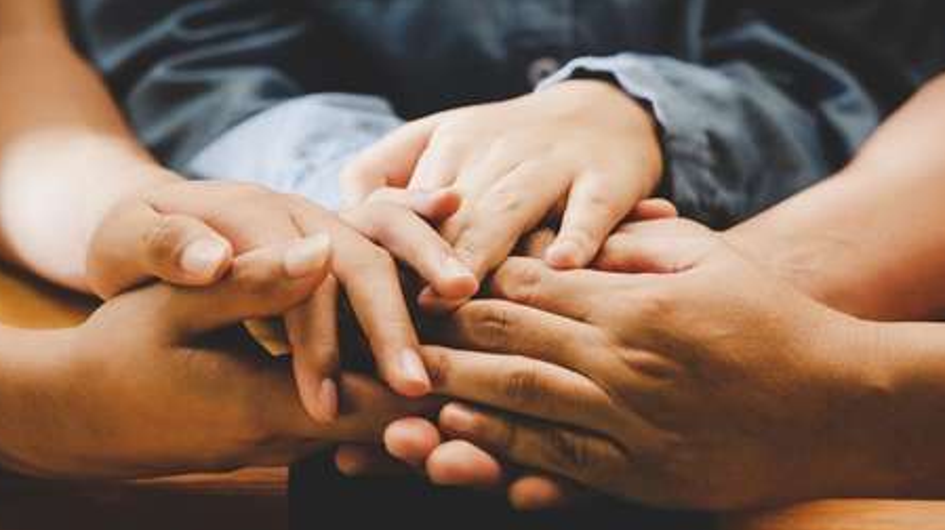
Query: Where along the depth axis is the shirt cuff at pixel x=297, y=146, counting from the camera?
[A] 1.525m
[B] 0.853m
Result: [B] 0.853m
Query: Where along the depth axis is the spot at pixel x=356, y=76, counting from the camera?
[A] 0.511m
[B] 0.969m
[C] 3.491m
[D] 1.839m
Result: [B] 0.969m
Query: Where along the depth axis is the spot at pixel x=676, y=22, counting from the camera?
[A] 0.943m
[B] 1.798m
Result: [A] 0.943m
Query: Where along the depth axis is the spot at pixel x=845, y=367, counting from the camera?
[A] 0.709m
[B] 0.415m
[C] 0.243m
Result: [A] 0.709m
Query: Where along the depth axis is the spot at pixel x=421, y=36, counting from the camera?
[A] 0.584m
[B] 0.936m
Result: [B] 0.936m
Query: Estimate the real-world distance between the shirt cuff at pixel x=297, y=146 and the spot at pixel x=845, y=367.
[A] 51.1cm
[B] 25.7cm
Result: [B] 25.7cm
